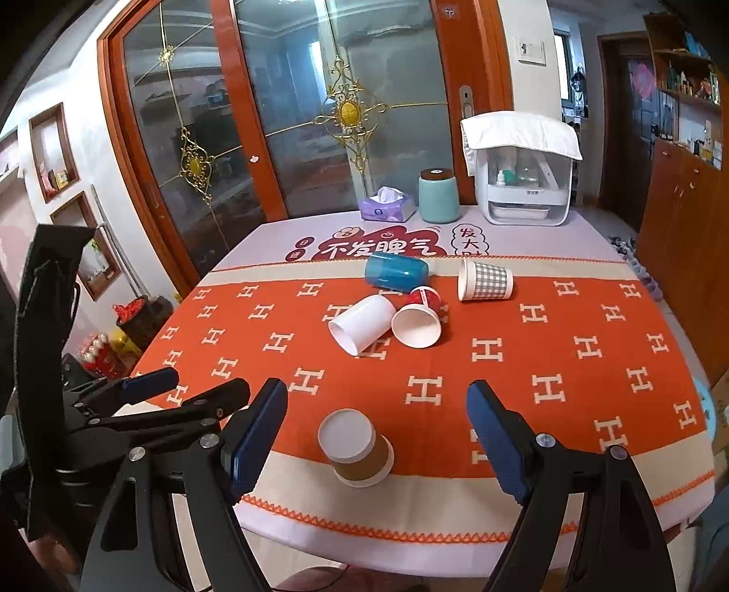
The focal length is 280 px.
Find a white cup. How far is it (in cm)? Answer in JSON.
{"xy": [368, 319], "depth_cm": 42.3}
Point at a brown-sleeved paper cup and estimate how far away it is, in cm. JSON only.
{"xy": [360, 455], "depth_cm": 23.9}
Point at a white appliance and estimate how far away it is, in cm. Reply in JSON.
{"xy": [520, 157], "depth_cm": 57.2}
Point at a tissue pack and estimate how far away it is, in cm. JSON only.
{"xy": [391, 204], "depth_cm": 76.7}
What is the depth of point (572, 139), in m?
0.474
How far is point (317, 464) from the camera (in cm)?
31.1
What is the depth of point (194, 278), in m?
1.320
